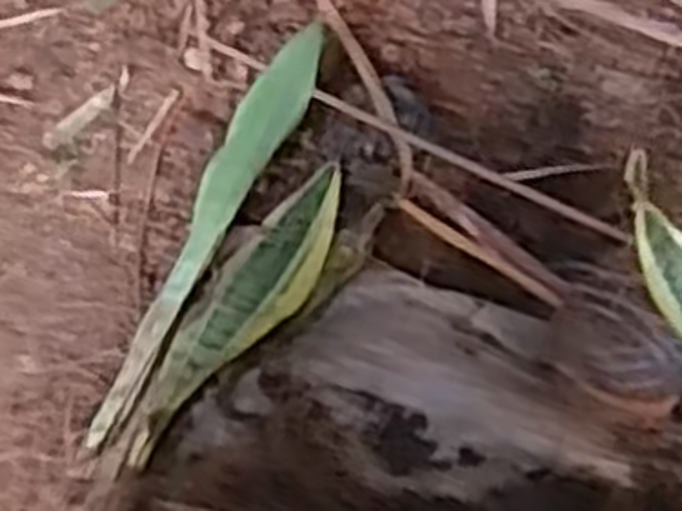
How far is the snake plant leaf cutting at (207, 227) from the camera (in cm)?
90.6
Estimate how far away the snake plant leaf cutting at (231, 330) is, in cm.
89.2
